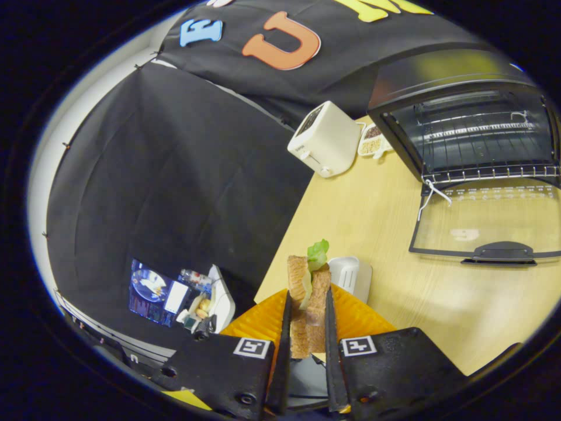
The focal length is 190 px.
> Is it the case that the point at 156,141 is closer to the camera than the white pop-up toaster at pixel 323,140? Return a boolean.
False
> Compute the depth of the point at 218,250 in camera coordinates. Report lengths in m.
Roughly 0.94 m from the viewpoint.
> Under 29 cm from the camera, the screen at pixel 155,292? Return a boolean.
False
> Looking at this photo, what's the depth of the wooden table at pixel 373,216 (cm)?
About 32 cm.
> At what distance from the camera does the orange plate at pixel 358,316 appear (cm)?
I'd estimate 9 cm.
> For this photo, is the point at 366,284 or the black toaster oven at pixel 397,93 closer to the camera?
The black toaster oven at pixel 397,93 is in front.
